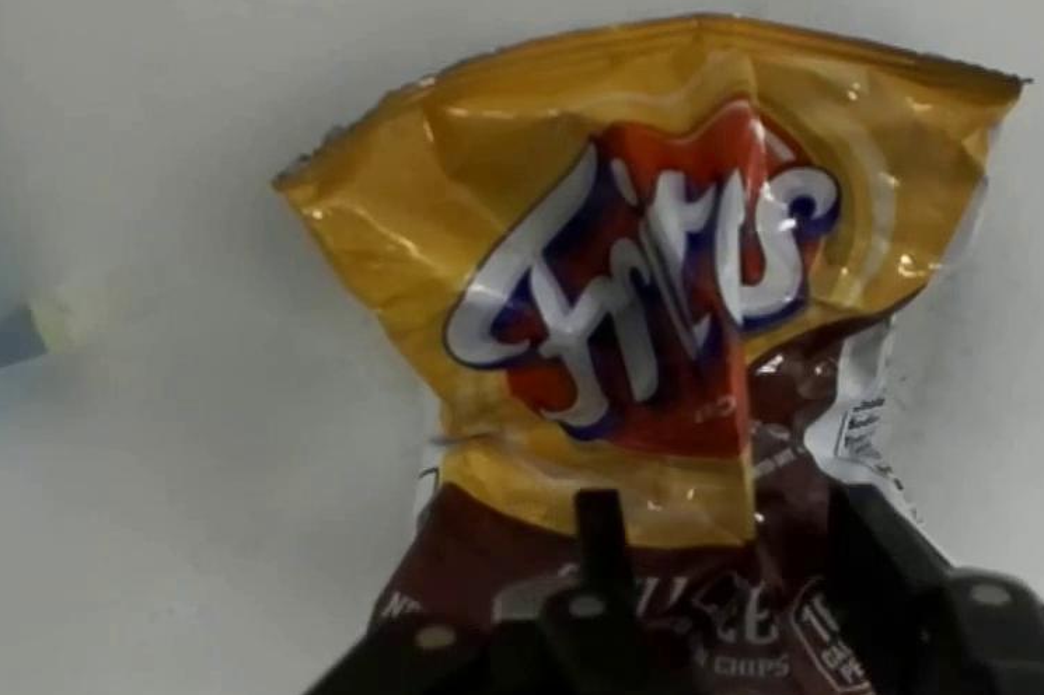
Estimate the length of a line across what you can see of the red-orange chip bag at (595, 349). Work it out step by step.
Real span ≈ 9.2 cm
Endpoints: (539, 576), (678, 18)
Apparent span = √((678 - 539)² + (576 - 18)²) = 575 px
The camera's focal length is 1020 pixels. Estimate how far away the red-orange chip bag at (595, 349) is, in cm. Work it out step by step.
Depth = focal length · real span / apparent span = 1020 · 9.2 / 575 = 16.3 cm
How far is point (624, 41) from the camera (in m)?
0.155
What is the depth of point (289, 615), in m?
0.200
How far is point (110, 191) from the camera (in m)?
0.190
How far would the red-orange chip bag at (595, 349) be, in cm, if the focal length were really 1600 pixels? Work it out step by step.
Depth = focal length · real span / apparent span = 1600 · 9.2 / 575 = 25.6 cm
